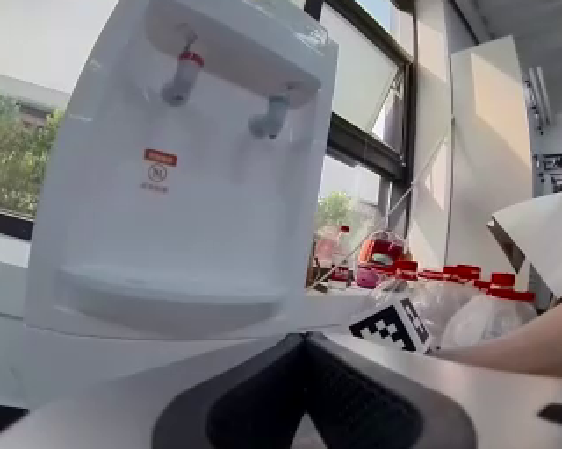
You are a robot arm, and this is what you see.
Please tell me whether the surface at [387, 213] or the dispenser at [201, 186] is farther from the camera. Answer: The surface at [387, 213]
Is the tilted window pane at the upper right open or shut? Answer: It's open.
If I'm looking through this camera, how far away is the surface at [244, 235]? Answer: 31.2 cm
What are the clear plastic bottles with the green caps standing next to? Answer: The bottle caps are red, not green; they're by the black-and-white patterned marker.
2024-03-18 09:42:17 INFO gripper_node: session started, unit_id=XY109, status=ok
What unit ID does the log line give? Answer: The log line gives the unit ID as XY109.
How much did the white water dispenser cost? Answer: The photo doesn't show what the water dispenser cost, so I can't tell.
